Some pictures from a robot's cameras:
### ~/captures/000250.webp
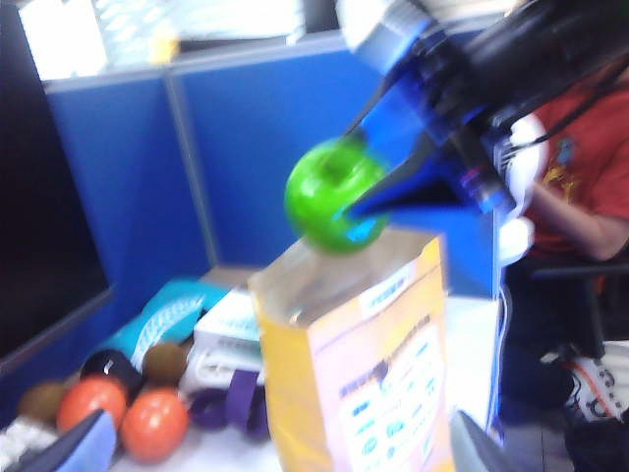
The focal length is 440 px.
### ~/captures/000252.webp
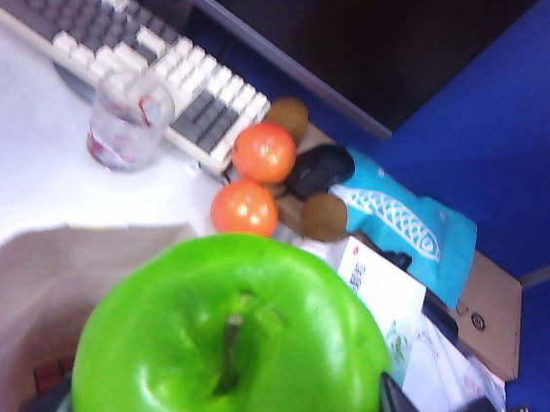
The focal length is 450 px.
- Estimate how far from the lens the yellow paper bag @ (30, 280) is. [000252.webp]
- 19.7 cm
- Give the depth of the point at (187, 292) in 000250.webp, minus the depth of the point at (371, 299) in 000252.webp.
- 36.7 cm
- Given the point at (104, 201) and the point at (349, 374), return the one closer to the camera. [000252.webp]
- the point at (349, 374)
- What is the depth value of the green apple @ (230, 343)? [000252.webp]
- 8.8 cm
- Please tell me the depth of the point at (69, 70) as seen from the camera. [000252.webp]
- 52.5 cm
